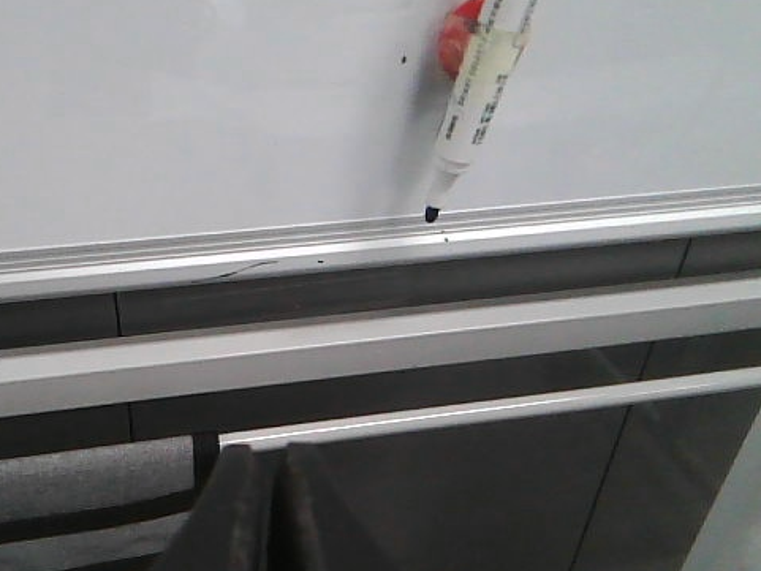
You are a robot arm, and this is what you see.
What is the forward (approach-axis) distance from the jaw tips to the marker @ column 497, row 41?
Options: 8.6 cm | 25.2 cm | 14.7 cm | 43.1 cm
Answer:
14.7 cm
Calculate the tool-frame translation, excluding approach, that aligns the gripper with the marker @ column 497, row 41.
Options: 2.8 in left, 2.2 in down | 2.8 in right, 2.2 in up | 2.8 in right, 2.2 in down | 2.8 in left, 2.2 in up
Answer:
2.8 in right, 2.2 in up
